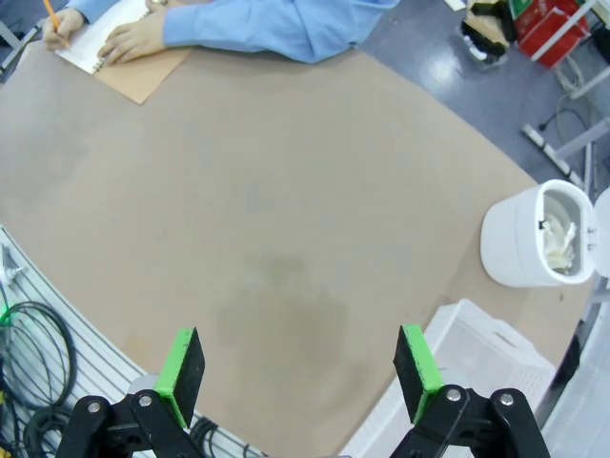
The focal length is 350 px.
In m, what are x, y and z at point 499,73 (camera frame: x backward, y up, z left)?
(-1.565, 0.908, -1.078)

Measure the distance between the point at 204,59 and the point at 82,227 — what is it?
328 millimetres

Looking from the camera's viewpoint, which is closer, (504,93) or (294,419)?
(294,419)

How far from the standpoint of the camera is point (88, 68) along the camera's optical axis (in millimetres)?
481

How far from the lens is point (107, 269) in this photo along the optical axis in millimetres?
442

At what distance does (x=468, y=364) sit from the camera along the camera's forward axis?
0.454 meters

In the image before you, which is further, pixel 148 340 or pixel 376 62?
pixel 376 62

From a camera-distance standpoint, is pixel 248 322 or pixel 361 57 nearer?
pixel 248 322

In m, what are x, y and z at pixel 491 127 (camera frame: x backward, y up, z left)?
(-1.506, 0.551, -0.928)

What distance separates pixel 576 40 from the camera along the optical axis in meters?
1.284

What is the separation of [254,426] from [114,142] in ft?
1.534

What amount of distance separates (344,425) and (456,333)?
0.677ft

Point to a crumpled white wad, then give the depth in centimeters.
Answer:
(559, 244), 38.5 centimeters

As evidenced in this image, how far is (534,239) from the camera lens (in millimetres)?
353

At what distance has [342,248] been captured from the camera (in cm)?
46.8

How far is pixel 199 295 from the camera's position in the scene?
1.465 ft

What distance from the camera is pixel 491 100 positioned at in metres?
1.532

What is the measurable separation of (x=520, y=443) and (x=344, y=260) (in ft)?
1.308
